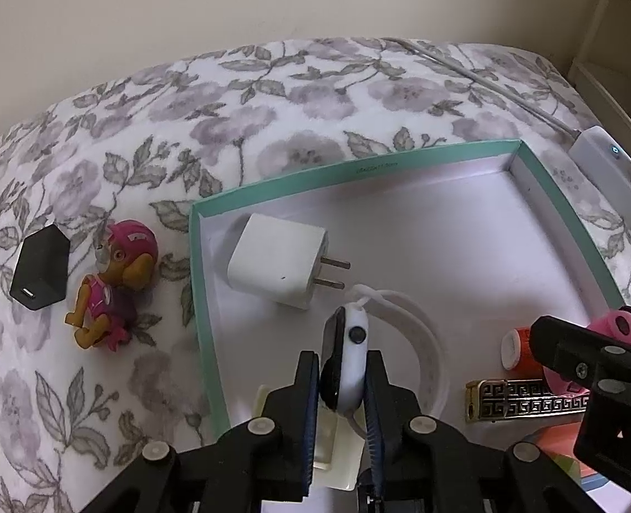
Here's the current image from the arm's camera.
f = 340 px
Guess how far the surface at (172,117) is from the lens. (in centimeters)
That's 27.8 cm.
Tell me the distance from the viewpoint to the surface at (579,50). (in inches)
13.2 in from the camera.
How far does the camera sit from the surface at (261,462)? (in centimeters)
Close to 6.9 cm.
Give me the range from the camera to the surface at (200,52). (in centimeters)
It's roughly 34.8 cm from the lens.
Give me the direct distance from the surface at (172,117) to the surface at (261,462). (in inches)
Around 11.8 in.
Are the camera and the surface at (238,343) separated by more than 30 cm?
Nope.
